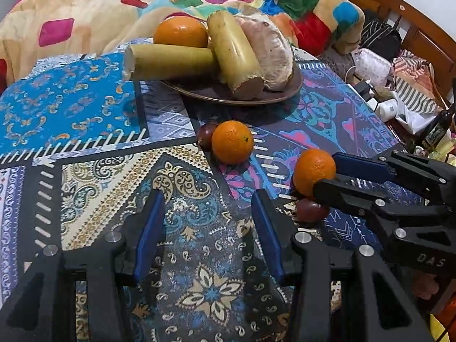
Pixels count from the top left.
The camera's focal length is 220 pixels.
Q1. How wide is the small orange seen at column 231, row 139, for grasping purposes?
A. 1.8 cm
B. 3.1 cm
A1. B

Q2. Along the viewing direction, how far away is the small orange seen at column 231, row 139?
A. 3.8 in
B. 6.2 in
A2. B

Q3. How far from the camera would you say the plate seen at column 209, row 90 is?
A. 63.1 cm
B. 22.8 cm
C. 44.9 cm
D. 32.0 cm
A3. B

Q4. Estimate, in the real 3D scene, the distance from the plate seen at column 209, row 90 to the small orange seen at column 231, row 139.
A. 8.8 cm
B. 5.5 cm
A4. A

